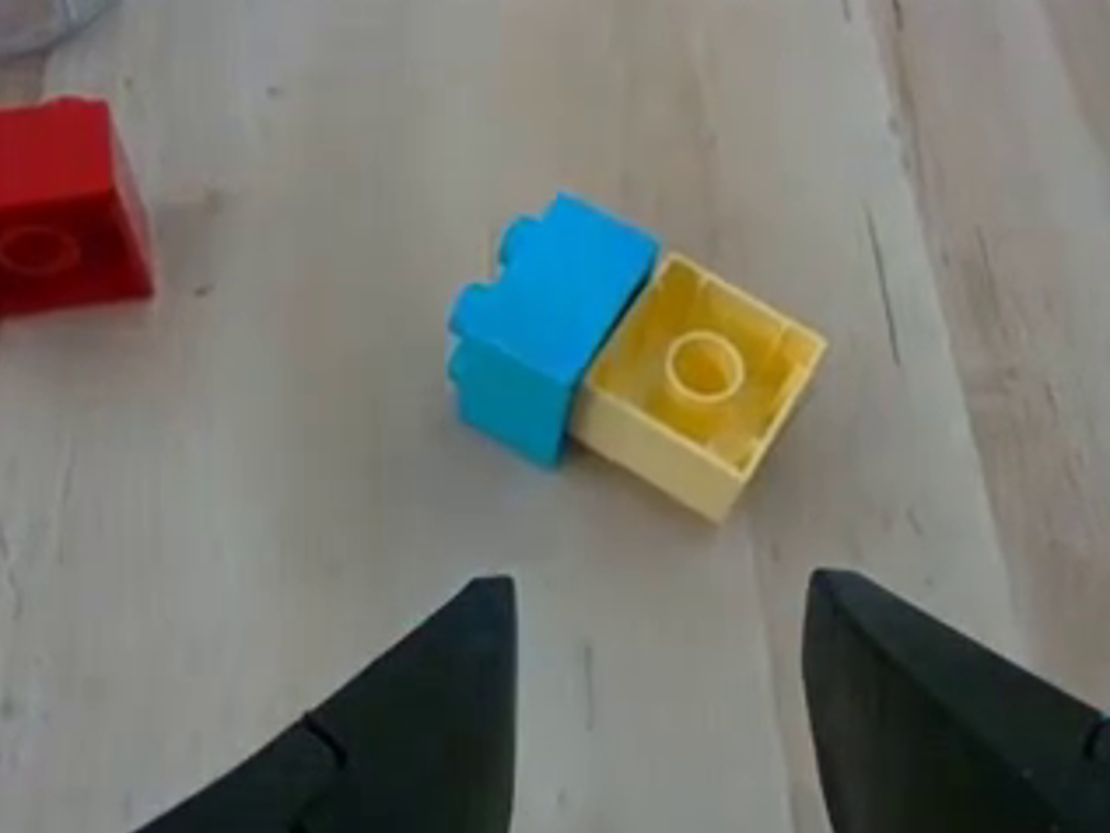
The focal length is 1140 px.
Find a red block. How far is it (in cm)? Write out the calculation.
Position in the image: (22, 208)
Edge pixels: (7, 106), (38, 314)
Size in the image = √((38 − 7)² + (314 − 106)²) = 210 px
Actual size ≈ 3.6 cm
Distance from the camera = focal length × actual size / size in the image = 1140 × 3.6 / 210 = 19.5 cm
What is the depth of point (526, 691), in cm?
18.3
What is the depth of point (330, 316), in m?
0.209
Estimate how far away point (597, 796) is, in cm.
17.7
